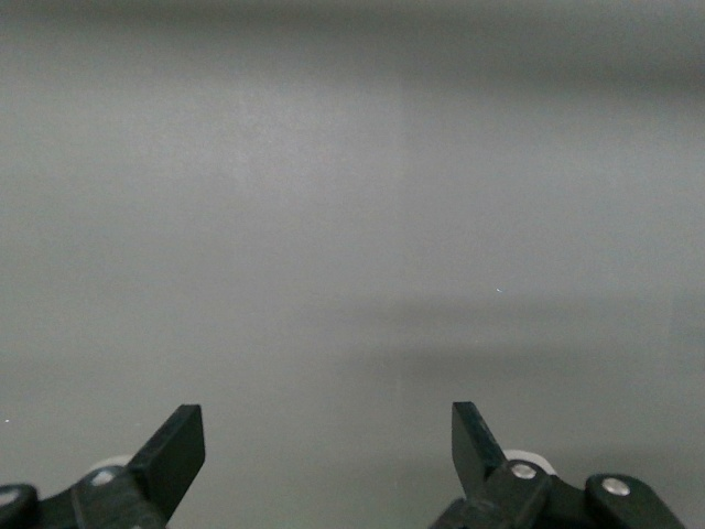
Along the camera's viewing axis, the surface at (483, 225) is 0.581 meters out.
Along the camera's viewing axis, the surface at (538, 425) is 0.628 meters out.
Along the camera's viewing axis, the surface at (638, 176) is 0.573 meters out.
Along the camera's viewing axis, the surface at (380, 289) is 0.593 meters out.
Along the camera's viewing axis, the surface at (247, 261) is 0.585 meters out.
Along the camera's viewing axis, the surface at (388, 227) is 0.580 meters out.
